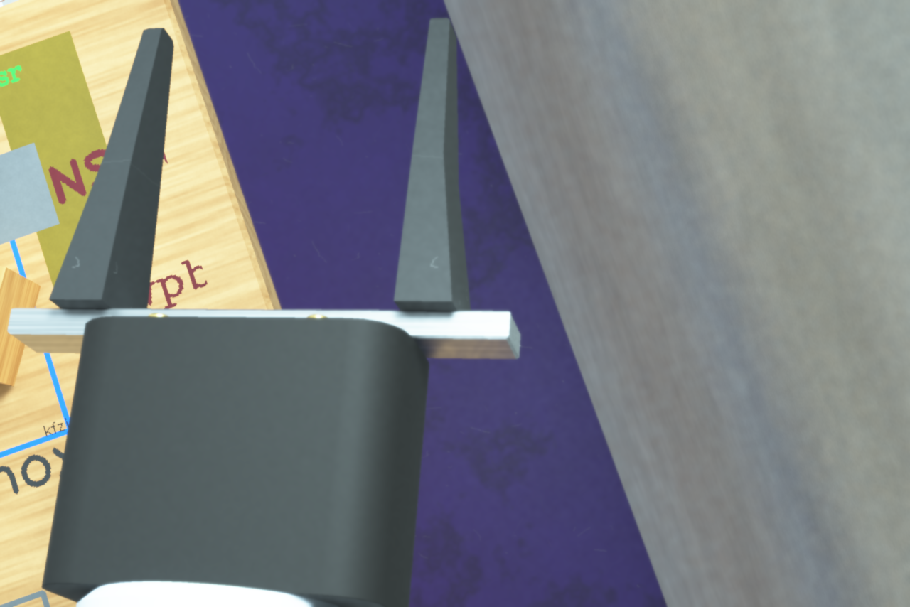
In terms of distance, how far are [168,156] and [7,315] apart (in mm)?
80

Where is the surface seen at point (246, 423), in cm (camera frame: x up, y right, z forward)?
(-2.3, -4.1, 29.7)

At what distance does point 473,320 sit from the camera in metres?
0.308

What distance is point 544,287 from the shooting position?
128.6 centimetres

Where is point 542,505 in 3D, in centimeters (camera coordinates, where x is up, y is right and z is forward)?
(-16.7, 7.2, 125.7)

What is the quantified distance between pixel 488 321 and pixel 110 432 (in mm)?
78

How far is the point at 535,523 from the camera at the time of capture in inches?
49.42

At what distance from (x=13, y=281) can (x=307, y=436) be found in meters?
0.249

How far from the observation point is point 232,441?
0.971 feet

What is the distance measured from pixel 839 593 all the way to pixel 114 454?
0.285 m

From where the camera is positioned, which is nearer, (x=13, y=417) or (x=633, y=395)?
(x=13, y=417)

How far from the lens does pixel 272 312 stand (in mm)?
317

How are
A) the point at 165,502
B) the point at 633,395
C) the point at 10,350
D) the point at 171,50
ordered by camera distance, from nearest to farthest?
the point at 165,502 → the point at 171,50 → the point at 10,350 → the point at 633,395

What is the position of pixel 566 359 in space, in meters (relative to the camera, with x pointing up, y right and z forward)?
(-0.047, 0.094, 1.276)

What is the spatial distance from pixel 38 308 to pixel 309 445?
0.249 feet

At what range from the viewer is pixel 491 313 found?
0.308 metres

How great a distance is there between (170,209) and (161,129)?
19.0cm

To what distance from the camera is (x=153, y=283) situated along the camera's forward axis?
534 mm

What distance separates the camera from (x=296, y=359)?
0.983 ft

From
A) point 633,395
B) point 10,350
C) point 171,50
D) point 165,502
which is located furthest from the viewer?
point 633,395

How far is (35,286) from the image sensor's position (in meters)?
0.531

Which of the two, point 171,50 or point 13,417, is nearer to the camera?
point 171,50
